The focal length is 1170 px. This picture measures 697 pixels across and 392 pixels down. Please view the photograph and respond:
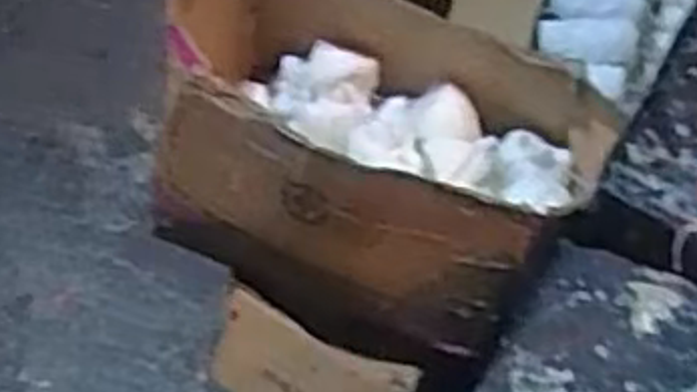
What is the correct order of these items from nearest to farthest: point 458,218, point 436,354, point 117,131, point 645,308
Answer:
1. point 645,308
2. point 458,218
3. point 436,354
4. point 117,131

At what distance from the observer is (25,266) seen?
160.8 centimetres

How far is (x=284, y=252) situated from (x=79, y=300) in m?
0.68

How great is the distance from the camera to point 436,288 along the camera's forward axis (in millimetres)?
958

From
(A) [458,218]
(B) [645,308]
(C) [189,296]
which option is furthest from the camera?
(C) [189,296]

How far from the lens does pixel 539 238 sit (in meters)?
0.92

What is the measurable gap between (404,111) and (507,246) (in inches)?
8.29

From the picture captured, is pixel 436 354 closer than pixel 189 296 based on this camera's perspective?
Yes

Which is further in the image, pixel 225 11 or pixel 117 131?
pixel 117 131

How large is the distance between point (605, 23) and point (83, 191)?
77.1cm

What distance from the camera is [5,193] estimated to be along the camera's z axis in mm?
1660

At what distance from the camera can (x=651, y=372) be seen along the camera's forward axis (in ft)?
2.55

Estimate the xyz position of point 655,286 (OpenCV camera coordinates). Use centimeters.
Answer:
(21.2, 6.2, 82.0)

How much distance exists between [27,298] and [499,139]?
2.599ft

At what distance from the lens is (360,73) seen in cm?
111.9

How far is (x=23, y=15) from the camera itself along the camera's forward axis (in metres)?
1.89

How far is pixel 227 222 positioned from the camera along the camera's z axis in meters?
1.00

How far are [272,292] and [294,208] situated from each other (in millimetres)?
129

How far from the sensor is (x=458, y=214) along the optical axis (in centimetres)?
92.2

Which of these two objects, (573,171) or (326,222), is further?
(573,171)

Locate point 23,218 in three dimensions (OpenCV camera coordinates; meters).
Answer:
(-0.466, 0.032, 1.646)

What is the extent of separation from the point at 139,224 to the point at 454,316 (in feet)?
2.56

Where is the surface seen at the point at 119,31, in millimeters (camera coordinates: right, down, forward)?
(-373, -268, 1877)
